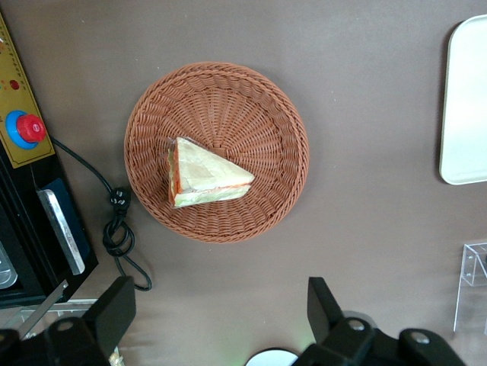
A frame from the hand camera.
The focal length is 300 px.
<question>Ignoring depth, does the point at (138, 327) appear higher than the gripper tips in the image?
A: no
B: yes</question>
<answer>A</answer>
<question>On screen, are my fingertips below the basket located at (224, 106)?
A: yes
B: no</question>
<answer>A</answer>
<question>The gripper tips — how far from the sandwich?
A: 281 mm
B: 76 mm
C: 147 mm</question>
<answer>A</answer>
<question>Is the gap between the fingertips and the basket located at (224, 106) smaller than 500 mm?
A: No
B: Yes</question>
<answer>B</answer>
